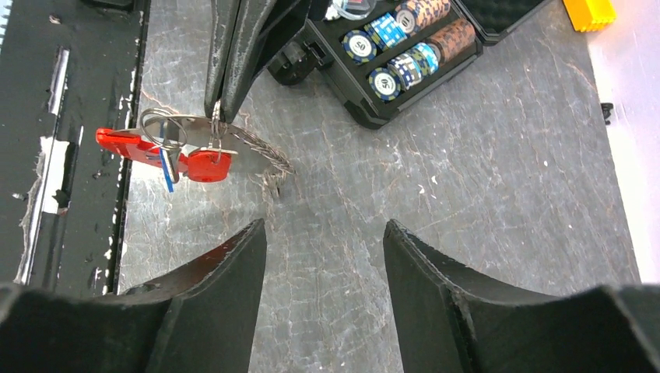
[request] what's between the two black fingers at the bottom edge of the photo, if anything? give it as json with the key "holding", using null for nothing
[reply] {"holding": null}
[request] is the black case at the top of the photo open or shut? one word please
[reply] open
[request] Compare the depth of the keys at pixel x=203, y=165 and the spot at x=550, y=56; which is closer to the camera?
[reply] the keys at pixel x=203, y=165
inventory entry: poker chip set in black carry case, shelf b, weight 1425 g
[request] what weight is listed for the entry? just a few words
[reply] 1425 g
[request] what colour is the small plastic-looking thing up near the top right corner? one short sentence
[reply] it's bright yellow.
